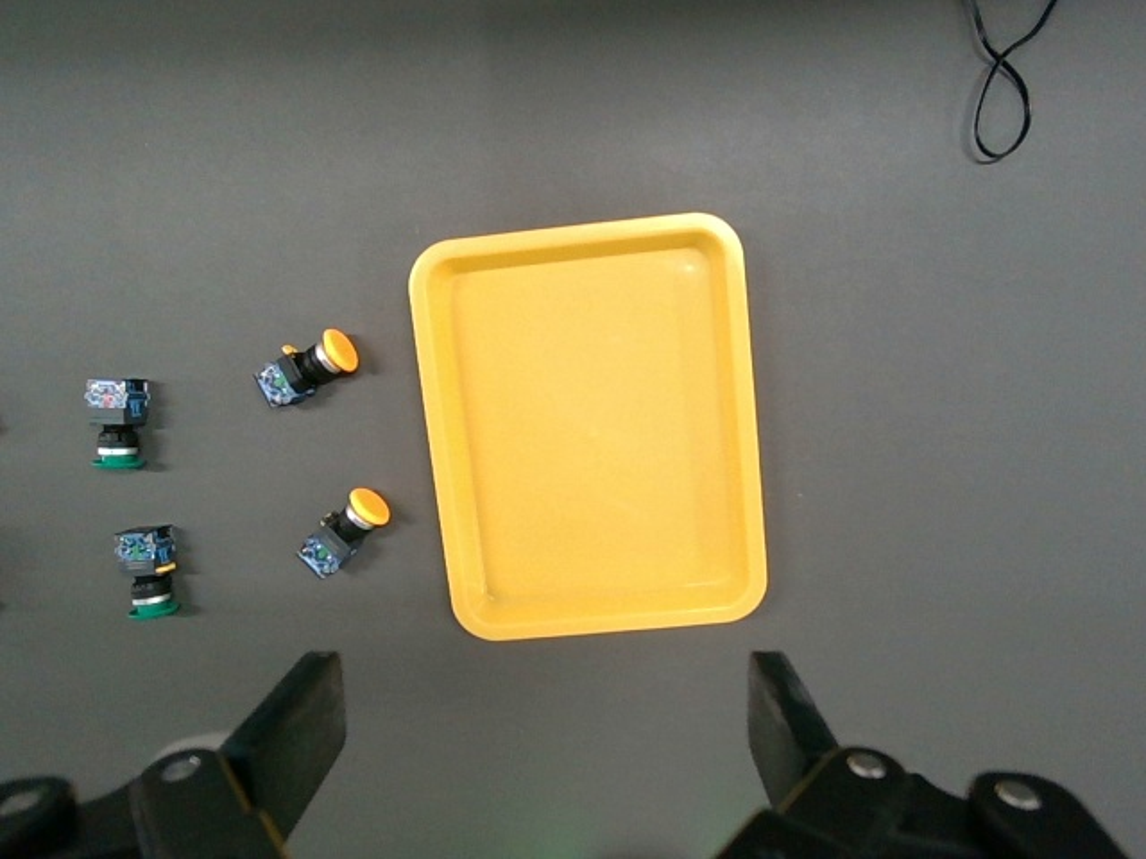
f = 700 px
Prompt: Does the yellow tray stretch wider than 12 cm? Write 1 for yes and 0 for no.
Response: 1

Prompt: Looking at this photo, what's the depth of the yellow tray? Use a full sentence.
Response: The camera is separated from the yellow tray by 58.8 cm.

